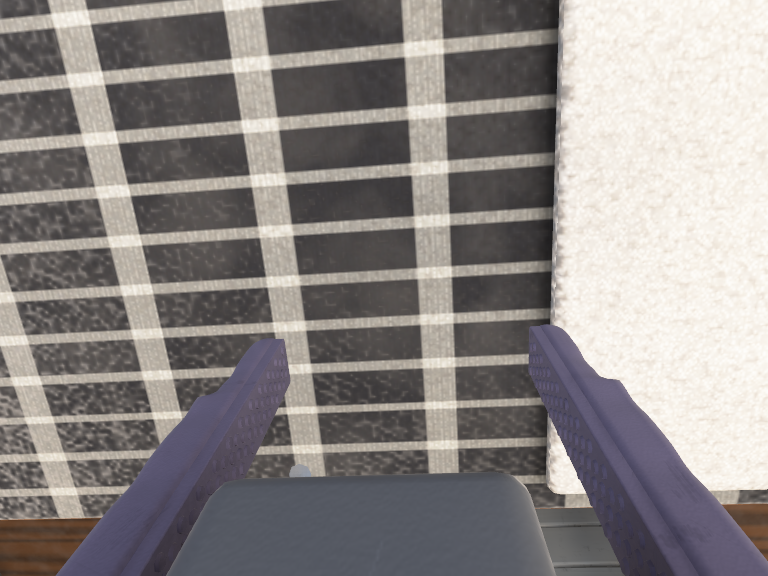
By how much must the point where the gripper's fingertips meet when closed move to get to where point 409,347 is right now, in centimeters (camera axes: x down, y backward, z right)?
(0.8, -8.8, 0.6)

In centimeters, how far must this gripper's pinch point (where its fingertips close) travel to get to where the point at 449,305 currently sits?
8.4

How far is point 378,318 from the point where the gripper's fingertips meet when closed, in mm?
85

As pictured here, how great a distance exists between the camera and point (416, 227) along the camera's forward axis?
0.235 meters

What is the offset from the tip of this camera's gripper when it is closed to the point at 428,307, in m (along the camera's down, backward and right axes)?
(-0.013, -0.080, 0.015)

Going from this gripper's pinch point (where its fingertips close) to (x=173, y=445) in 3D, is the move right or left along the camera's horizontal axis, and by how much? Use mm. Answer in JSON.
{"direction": "left", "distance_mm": 55}

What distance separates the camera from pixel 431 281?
0.243 meters

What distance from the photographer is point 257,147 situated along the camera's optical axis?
22.8 cm

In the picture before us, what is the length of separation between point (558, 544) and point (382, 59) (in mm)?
821

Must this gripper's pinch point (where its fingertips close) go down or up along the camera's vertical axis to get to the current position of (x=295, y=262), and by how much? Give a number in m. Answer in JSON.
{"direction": "up", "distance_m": 0.035}

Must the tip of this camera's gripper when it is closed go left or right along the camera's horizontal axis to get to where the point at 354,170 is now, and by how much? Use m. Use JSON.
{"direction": "left", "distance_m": 0.021}

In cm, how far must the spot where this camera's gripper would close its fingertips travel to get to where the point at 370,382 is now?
10.0

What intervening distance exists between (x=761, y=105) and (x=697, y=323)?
9.5cm

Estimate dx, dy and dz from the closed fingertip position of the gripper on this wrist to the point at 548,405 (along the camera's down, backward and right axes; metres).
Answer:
(0.011, 0.026, 0.039)

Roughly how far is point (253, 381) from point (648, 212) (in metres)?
0.178

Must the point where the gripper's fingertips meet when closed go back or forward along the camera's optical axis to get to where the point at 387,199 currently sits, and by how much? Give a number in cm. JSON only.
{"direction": "forward", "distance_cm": 6.5}

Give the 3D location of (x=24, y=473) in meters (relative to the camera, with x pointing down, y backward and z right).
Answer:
(0.110, -0.294, -0.214)

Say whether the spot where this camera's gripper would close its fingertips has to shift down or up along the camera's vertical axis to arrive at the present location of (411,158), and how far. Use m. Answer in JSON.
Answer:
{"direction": "up", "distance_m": 0.082}

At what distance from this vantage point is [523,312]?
0.245m

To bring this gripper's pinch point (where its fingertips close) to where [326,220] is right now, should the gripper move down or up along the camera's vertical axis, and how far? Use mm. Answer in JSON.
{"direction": "up", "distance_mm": 55}
